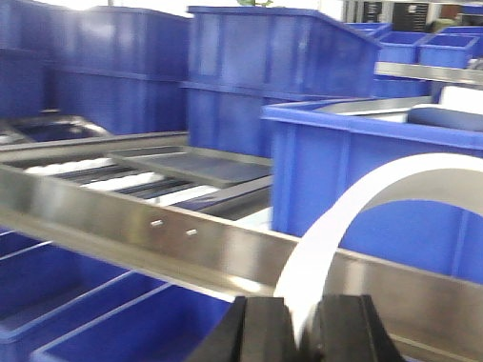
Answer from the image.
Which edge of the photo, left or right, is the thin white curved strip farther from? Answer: left
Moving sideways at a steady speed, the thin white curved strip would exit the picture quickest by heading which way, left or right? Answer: right
